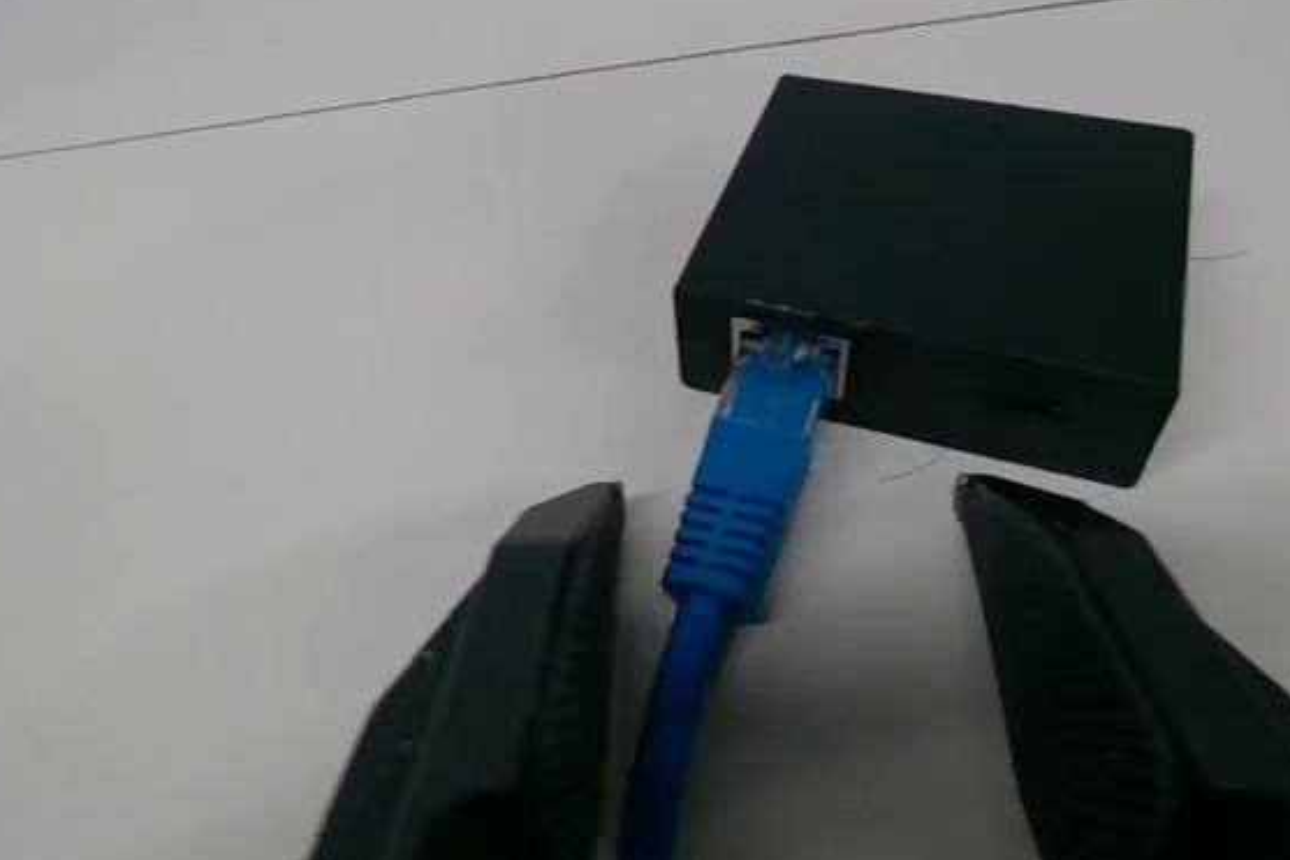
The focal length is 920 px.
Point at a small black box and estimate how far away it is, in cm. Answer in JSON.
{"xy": [911, 272], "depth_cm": 10.2}
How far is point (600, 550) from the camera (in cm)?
8.5
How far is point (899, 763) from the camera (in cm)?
8.7
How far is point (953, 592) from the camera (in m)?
0.10
